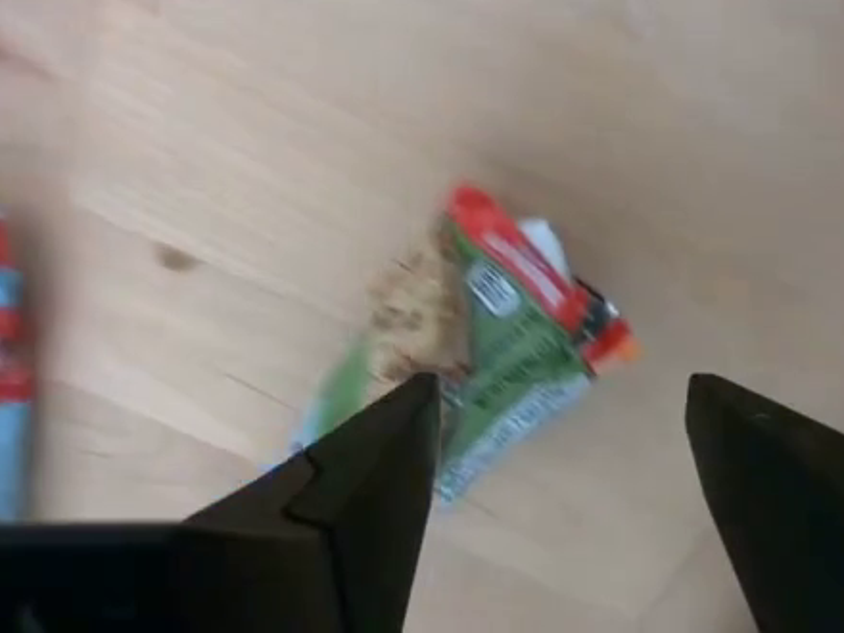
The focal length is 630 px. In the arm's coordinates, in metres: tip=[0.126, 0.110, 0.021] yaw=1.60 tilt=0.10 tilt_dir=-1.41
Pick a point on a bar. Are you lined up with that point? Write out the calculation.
Bar: at (503, 357)
Going straight down, the gripper lands at: (567, 355)
Offset right in the picture: about -0.013 m
Offset up in the picture: about -0.002 m
Picture right, in the arm's axes = (cos(yaw), sin(yaw)) = (cos(1.60), sin(1.60)) = (-0.029, 1.000)
Picture up, in the arm's axes = (-sin(yaw), cos(yaw)) = (-1.000, -0.029)
Move = offset right * picture right + offset up * picture up = -0.013 * (-0.029, 1.000) + (-0.002) * (-1.000, -0.029) = (0.002, -0.013) m
Goal = tip + move = (0.126, 0.110) + (0.002, -0.013) = (0.128, 0.097) m
Length of the move = sqrt(0.002^2 + (-0.013)^2) = 0.013 m
Lined up (within 0.02 m)? 0.013 < 0.02, so yes
